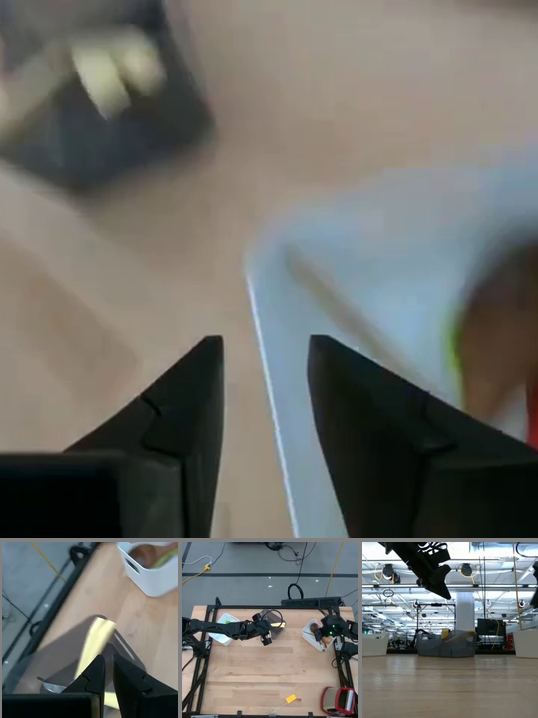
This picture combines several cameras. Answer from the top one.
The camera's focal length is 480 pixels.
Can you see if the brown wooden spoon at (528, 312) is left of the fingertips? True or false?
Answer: False.
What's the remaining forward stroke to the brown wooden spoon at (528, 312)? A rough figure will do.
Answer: ~10 centimeters.
